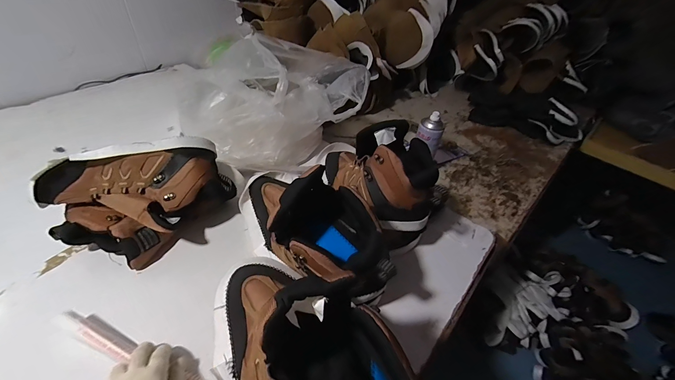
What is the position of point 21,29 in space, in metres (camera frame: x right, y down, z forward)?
(-0.856, -0.436, 0.827)

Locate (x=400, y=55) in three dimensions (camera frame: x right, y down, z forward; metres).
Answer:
(0.219, -0.472, 1.067)

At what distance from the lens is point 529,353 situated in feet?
3.794

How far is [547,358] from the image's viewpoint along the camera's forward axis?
1.094m

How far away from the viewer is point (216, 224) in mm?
601

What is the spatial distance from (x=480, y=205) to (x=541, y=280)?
2.487 ft

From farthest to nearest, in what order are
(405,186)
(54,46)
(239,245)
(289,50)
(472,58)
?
1. (472,58)
2. (54,46)
3. (289,50)
4. (239,245)
5. (405,186)

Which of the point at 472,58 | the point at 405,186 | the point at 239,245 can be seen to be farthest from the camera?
the point at 472,58

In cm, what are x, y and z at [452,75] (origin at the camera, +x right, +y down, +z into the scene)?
(52.3, -52.3, 138.8)

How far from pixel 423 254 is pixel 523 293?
902 mm

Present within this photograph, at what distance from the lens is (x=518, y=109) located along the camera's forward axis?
3.624 ft

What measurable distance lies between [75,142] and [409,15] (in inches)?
40.15

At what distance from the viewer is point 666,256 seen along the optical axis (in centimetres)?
150.7

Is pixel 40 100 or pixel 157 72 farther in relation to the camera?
pixel 157 72

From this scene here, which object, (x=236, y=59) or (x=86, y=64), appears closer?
(x=236, y=59)

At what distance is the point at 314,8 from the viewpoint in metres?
1.030

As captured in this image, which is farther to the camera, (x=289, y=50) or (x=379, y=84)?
(x=379, y=84)

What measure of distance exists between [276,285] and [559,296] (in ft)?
4.560

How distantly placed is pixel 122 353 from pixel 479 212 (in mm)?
766

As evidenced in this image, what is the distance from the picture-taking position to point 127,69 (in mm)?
1035

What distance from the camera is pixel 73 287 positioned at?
49.5 cm

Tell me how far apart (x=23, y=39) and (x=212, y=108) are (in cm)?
62.3

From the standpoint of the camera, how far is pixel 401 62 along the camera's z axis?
1.083m
